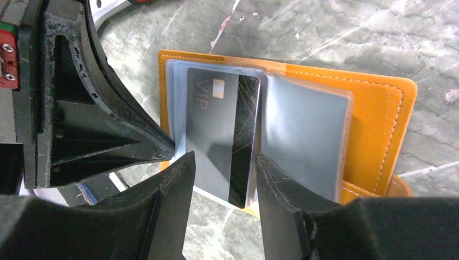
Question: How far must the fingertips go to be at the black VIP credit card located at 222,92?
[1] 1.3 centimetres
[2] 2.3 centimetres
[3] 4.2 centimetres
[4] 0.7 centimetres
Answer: [3]

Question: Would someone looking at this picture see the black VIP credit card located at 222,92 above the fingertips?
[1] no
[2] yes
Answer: [2]

